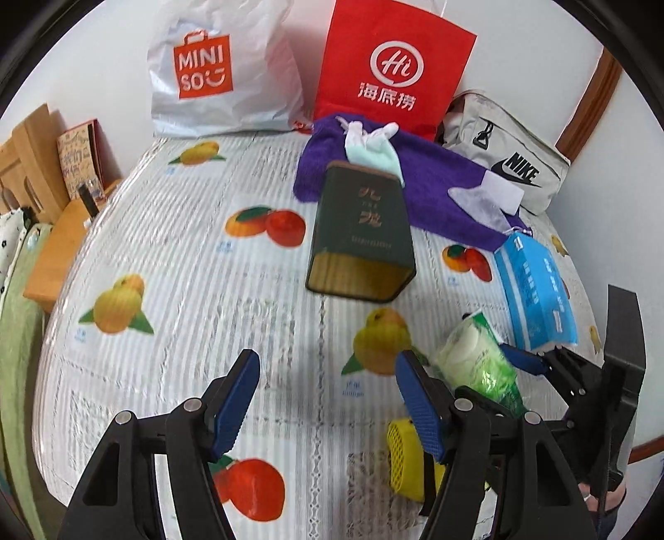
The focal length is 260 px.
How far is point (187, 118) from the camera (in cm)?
28.3
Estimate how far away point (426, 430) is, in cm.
7.4
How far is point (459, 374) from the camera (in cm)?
18.5
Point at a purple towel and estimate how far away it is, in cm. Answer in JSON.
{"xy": [440, 187], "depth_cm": 35.9}
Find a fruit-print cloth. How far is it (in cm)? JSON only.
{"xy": [187, 249], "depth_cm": 22.2}
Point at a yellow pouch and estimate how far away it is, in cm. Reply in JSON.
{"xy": [405, 461], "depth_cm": 14.1}
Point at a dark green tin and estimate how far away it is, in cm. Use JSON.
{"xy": [361, 233], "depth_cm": 18.7}
